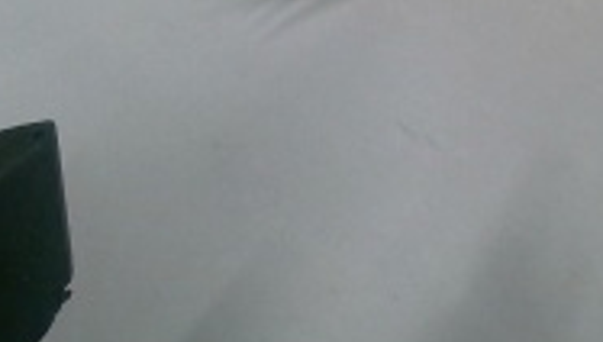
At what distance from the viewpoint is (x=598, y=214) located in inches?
5.95

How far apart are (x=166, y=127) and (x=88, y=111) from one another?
0.017 m

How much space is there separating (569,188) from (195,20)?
0.096 metres

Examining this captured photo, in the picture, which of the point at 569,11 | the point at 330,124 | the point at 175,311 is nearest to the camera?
the point at 175,311

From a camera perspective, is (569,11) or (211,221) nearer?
(211,221)

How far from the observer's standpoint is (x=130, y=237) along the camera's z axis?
0.452ft

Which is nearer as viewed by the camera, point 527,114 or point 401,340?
point 401,340

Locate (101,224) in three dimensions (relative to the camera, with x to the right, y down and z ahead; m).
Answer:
(-0.038, 0.010, 0.139)

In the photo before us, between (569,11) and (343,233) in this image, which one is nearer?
(343,233)

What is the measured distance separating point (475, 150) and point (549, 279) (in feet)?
0.107

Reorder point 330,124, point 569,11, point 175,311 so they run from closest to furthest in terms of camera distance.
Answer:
point 175,311 → point 330,124 → point 569,11

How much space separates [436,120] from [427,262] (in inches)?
1.41

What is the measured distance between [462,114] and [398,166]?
2.3 centimetres

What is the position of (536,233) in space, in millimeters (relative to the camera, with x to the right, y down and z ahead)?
(50, 13, 147)

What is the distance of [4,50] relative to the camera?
158mm

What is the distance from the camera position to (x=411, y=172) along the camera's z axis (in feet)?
0.498

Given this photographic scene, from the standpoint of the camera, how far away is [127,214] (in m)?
0.140

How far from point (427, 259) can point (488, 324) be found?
1.7cm

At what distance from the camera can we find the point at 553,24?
0.596 ft

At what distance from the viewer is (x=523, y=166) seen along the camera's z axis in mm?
156

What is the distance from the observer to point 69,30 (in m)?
0.163

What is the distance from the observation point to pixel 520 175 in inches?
6.08

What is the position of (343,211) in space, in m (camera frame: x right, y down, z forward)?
(0.009, 0.008, 0.146)
